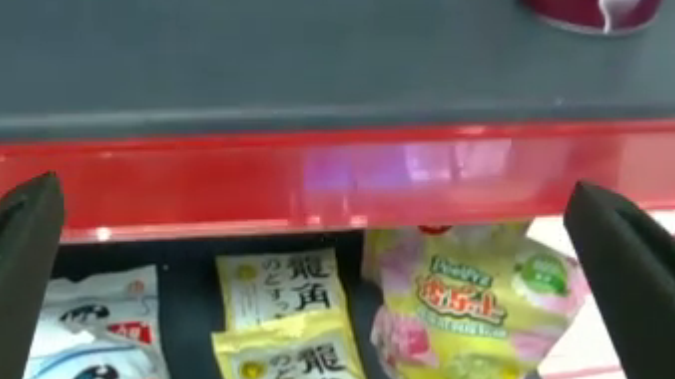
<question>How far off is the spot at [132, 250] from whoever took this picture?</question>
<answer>68.3 cm</answer>
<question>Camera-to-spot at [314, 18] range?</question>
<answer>31.2 cm</answer>
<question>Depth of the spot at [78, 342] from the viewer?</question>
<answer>54.9 cm</answer>
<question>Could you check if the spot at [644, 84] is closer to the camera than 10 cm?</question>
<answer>No</answer>
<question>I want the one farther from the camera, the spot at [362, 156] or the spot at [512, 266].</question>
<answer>The spot at [512, 266]</answer>
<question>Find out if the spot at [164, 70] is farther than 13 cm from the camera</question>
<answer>Yes</answer>
